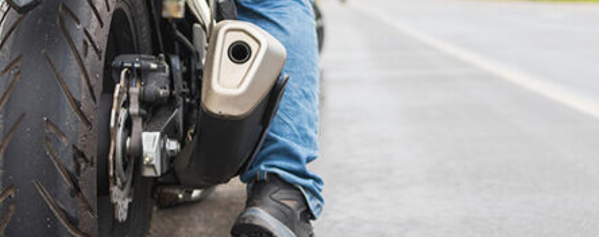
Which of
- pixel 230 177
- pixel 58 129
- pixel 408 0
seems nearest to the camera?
pixel 58 129

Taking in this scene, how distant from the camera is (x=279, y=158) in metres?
2.67

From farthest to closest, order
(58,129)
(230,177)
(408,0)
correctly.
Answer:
(408,0)
(230,177)
(58,129)

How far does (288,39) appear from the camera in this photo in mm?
2717

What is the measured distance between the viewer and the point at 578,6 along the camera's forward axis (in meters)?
37.3

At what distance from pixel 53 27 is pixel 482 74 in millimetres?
7510

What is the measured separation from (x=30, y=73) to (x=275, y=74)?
0.57m

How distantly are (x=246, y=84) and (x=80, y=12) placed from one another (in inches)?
15.9

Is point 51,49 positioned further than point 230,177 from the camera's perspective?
No

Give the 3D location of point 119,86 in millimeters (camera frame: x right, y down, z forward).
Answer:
(-351, -62, 2105)

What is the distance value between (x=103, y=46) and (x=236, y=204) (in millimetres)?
1898

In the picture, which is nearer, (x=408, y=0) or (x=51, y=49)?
(x=51, y=49)

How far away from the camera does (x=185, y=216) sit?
11.9 ft

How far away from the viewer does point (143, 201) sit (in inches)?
98.5

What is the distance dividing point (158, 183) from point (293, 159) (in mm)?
360

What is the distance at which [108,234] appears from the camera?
87.4 inches

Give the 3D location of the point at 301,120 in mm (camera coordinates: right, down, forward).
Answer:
(6, 5, 2707)

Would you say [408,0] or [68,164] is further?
[408,0]

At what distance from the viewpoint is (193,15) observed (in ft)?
8.29

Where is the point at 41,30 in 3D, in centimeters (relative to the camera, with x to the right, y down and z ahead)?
(-46, -16, 195)

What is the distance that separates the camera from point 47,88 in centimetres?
193

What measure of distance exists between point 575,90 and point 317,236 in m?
4.66

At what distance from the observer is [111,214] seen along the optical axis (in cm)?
224
